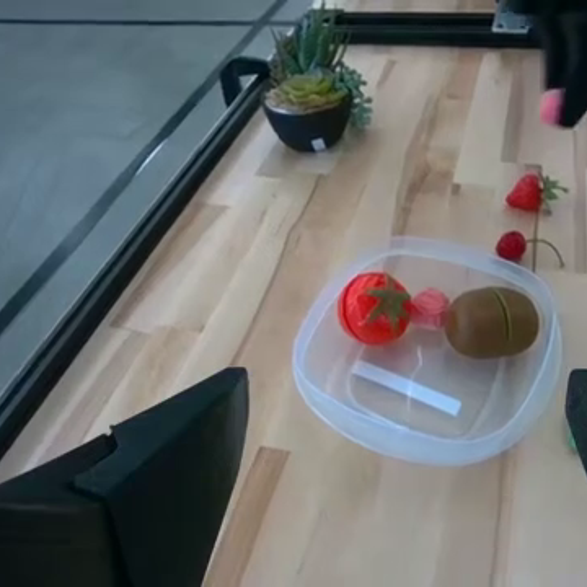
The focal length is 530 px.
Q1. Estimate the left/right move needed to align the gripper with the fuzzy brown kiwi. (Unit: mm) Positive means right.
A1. 79

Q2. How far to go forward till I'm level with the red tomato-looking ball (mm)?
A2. 259

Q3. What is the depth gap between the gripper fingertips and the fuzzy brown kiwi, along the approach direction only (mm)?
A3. 243

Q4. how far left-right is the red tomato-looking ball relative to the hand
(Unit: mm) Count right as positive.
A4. -2

